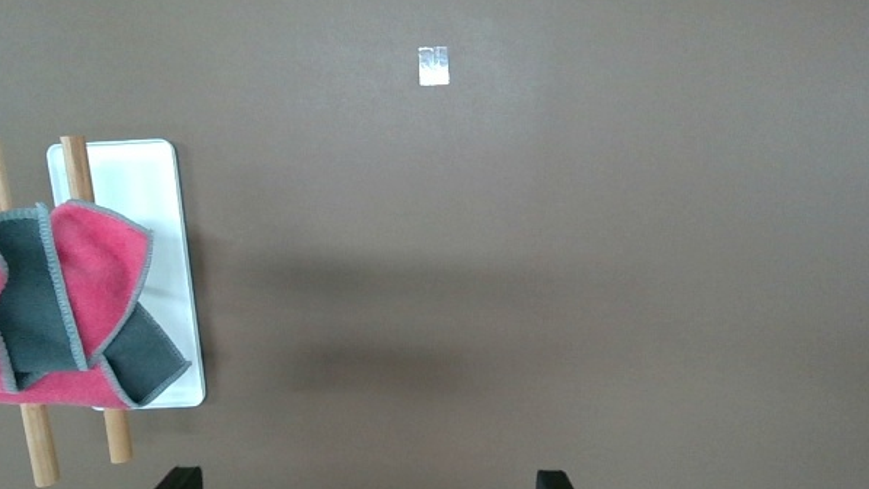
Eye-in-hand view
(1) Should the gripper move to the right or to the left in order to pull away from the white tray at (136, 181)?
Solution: right
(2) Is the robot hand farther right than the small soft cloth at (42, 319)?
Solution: yes
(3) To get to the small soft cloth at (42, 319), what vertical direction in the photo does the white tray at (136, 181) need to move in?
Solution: down
